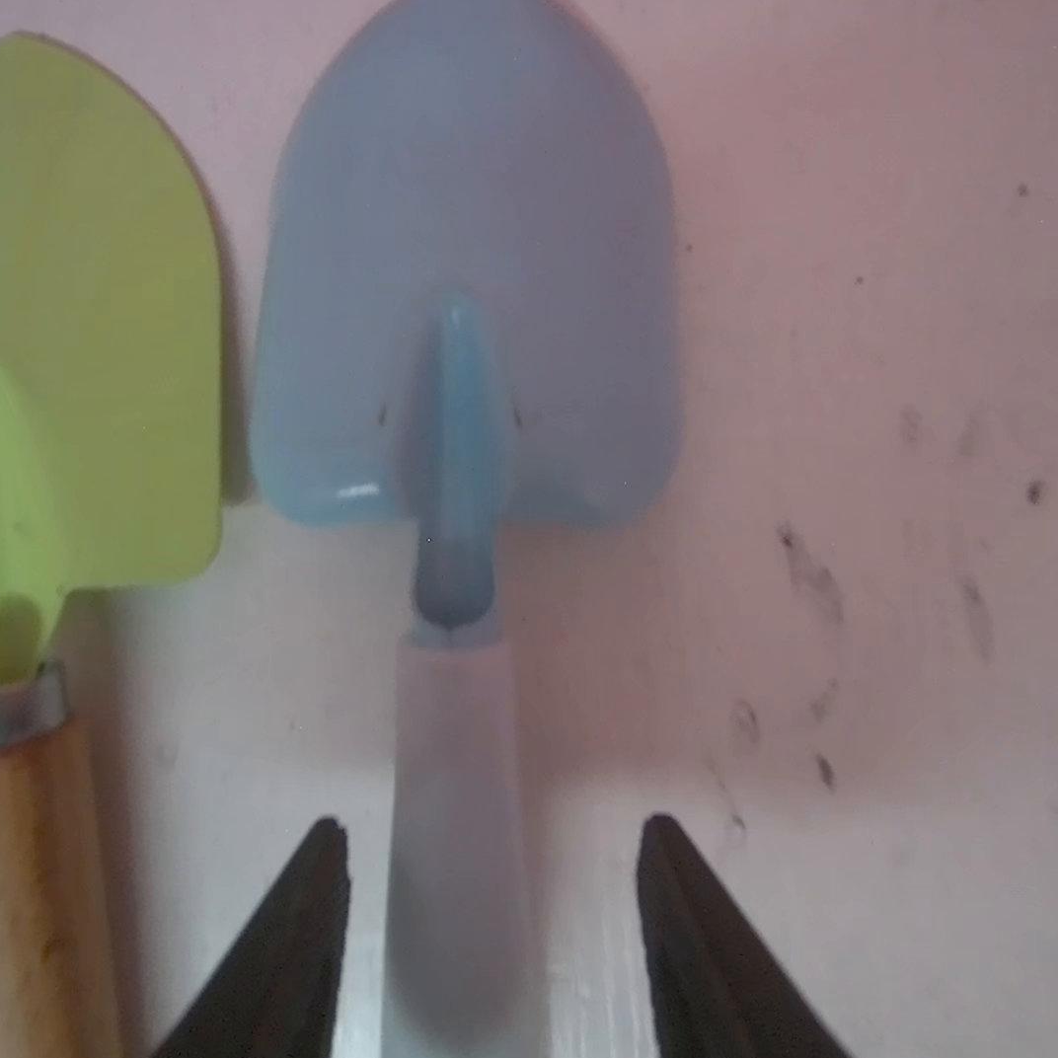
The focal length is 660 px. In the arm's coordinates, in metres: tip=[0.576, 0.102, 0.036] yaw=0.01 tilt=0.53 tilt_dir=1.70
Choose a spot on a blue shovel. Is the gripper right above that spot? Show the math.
Blue shovel: at (465, 227)
Going straight down, the gripper lands at: (492, 858)
Error right in the picture ~ -0.004 m
Error up in the picture ~ 0.085 m
Picture right, in the arm's axes = (cos(yaw), sin(yaw)) = (cos(0.01), sin(0.01)) = (1.000, 0.010)
Picture up, in the arm's axes = (-sin(yaw), cos(yaw)) = (-0.010, 1.000)
Move = error right * picture right + error up * picture up = -0.004 * (1.000, 0.010) + 0.085 * (-0.010, 1.000) = (-0.005, 0.085) m
Target = tip + move = (0.576, 0.102) + (-0.005, 0.085) = (0.571, 0.187) m
Length of the move = sqrt((-0.005)**2 + 0.085**2) = 0.085 m
Lined up (within 0.02 m)? 0.085 >= 0.02, so no
